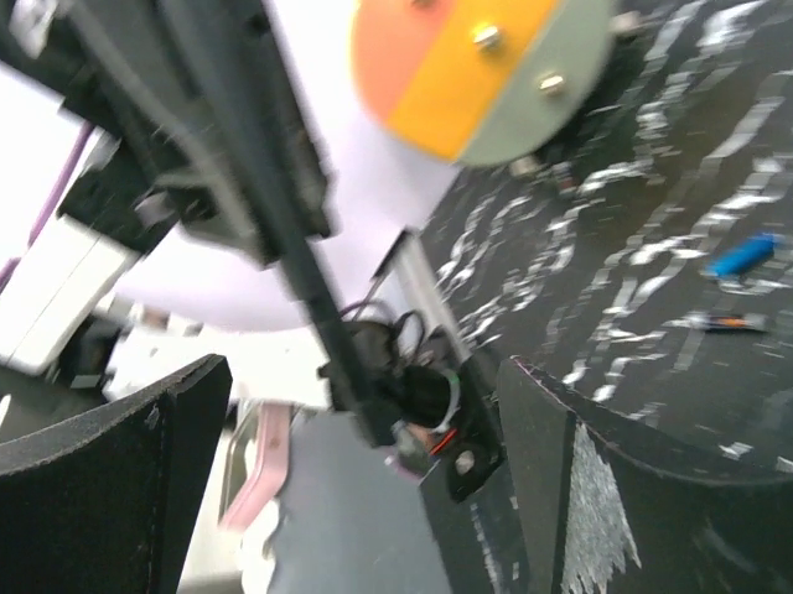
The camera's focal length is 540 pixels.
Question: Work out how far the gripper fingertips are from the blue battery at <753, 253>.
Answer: Around 29.9 centimetres to the blue battery at <753, 253>.

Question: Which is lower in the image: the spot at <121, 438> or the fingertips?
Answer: The spot at <121, 438> is lower in the image.

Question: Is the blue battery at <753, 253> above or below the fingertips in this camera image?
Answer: The blue battery at <753, 253> appears above the fingertips in the camera image.

